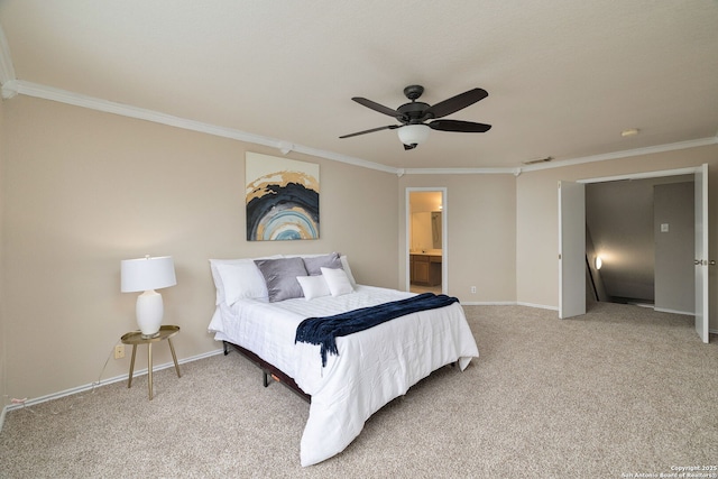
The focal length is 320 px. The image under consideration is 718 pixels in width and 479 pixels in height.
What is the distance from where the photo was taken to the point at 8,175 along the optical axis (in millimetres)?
2316

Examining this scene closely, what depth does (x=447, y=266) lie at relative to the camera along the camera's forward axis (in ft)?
18.3

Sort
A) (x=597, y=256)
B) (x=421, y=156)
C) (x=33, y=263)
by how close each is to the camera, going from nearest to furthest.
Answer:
(x=33, y=263) → (x=421, y=156) → (x=597, y=256)

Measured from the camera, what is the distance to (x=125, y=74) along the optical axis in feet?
7.50

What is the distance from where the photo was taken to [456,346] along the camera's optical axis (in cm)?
279

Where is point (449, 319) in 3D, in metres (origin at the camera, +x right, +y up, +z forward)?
(0.79, -0.70, 2.79)

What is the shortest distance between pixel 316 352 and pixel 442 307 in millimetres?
1252

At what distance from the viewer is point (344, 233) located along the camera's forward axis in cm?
469

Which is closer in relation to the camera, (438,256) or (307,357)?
(307,357)

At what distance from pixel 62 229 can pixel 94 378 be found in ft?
4.14

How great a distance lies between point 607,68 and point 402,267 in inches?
152

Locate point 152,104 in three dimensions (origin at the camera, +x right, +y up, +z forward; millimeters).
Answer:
(-1832, 1192, 2814)

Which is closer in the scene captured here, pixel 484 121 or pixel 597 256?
pixel 484 121

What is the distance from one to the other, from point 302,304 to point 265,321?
0.46 metres

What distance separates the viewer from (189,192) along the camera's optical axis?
3223 mm

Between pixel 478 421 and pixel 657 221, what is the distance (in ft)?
17.0

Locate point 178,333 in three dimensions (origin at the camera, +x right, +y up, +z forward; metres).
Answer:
(-1.79, -0.94, 3.16)

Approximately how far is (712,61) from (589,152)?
8.14 ft

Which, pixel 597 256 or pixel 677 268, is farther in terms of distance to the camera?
pixel 597 256

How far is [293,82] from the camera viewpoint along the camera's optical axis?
7.95 ft

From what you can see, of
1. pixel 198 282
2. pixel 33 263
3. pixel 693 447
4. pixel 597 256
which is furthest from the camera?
pixel 597 256

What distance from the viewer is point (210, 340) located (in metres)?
3.35

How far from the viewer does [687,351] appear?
3303mm
